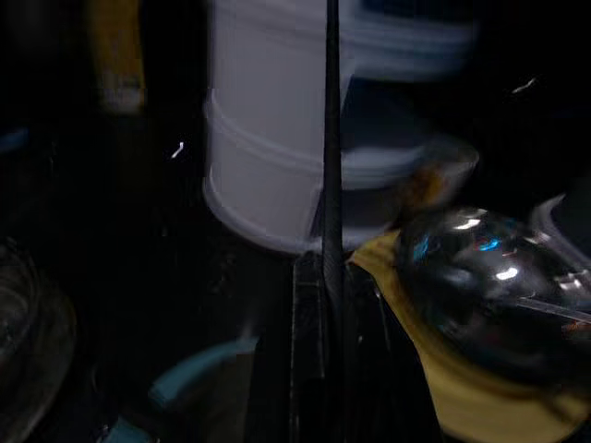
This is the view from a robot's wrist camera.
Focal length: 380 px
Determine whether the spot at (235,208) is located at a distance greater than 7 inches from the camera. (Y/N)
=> Y
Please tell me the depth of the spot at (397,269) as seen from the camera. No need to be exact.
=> 31 centimeters
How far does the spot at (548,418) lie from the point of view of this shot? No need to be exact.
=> 28 centimeters
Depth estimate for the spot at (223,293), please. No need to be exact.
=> 35 centimeters
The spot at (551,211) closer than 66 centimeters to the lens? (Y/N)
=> Y
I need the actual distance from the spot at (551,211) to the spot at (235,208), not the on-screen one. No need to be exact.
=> 37 centimeters
